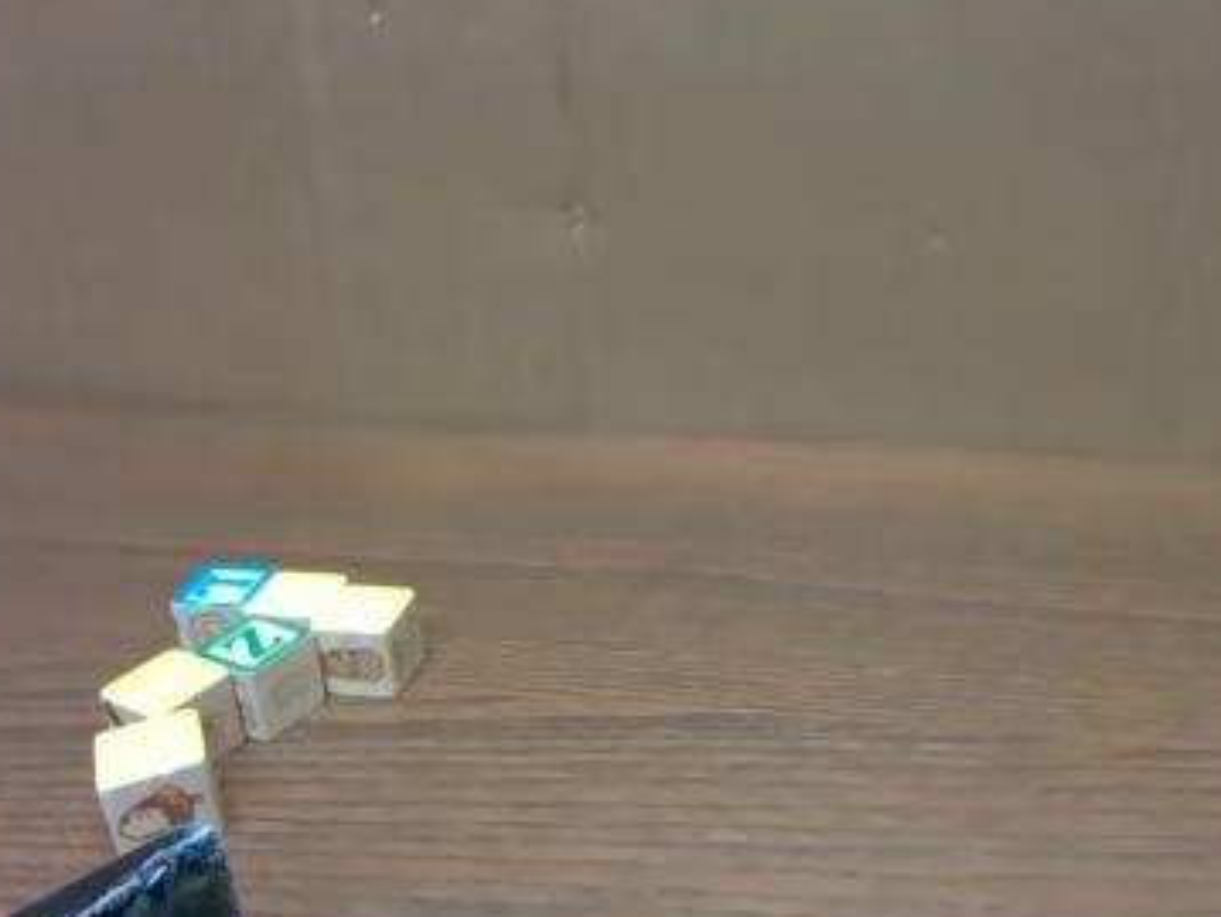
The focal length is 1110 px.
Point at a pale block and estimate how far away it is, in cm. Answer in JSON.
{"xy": [179, 680], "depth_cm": 37.3}
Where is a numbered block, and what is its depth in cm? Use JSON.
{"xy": [148, 765], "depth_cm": 33.5}
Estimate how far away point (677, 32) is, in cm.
55.0
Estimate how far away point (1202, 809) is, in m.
0.363
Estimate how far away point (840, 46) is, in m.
0.544
